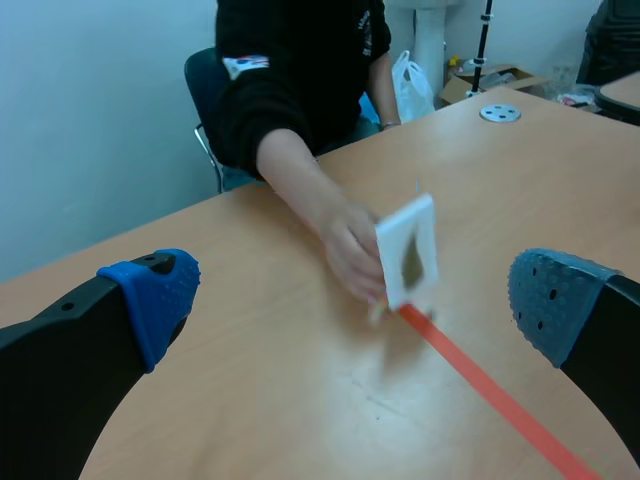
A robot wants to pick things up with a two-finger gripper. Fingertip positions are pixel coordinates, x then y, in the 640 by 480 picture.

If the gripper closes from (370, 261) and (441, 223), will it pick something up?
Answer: Yes

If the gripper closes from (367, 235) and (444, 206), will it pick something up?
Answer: No

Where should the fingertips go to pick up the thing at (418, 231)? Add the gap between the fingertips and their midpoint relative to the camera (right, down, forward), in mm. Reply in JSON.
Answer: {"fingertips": [[365, 260], [443, 222]], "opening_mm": 89, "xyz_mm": [76, -7, 360]}

